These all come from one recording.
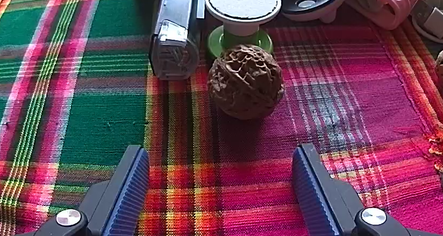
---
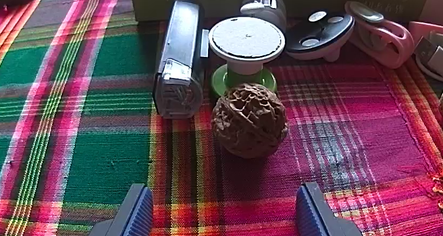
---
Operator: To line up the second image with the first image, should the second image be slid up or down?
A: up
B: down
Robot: A
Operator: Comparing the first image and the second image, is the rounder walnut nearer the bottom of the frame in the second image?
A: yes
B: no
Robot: A
